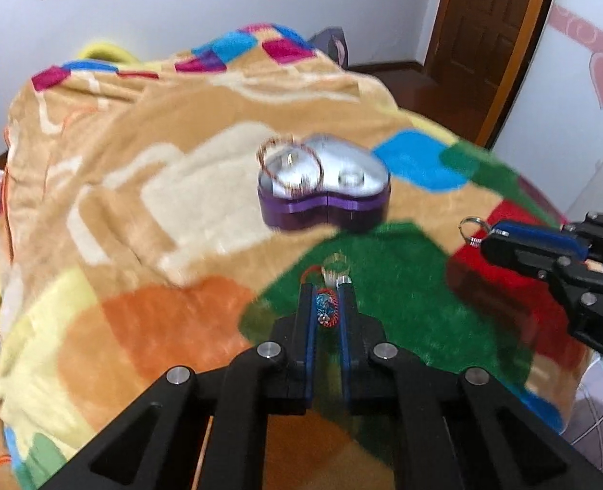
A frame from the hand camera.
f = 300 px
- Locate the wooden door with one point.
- (487, 6)
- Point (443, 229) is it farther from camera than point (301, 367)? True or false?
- true
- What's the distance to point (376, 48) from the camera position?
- approx. 1.586 metres
